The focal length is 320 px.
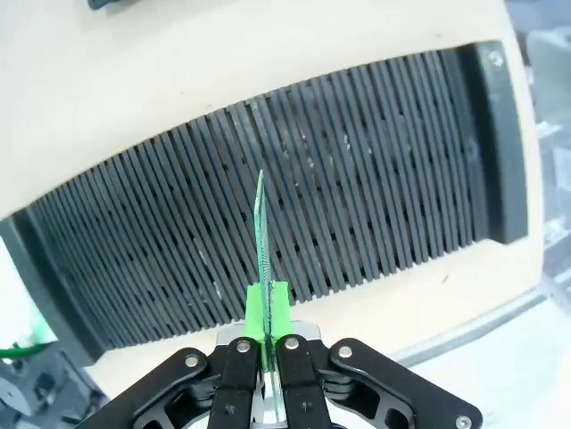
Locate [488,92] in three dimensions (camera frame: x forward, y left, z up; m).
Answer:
(0.205, -0.159, 0.101)

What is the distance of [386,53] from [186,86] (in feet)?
0.551

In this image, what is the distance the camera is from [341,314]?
312mm

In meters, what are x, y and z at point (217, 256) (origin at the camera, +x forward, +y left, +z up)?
(0.267, 0.058, -0.029)

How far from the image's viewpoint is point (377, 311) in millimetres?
313

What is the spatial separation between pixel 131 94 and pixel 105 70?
37 mm

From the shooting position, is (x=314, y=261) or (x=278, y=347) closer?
(x=278, y=347)

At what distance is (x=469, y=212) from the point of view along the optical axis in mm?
261

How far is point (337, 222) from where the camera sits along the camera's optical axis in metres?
0.261

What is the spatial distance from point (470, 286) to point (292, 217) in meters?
0.219

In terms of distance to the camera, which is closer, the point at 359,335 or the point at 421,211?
the point at 421,211

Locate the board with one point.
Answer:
(262,224)

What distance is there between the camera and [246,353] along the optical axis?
0.320ft

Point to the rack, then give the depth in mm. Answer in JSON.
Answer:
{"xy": [375, 169], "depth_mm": 249}

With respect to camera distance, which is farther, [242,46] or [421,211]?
[421,211]

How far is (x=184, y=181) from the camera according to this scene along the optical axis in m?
0.246

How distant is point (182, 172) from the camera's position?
246 mm

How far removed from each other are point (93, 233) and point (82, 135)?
0.091 metres

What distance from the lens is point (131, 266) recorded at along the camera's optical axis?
26.7cm
